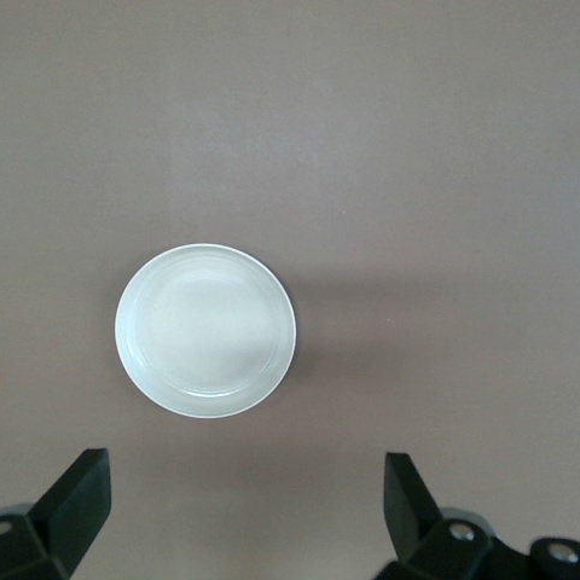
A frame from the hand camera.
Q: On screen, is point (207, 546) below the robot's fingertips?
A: yes
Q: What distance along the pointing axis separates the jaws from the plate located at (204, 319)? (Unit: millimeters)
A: 369 mm
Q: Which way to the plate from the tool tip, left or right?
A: left
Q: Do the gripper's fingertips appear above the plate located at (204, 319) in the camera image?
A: no
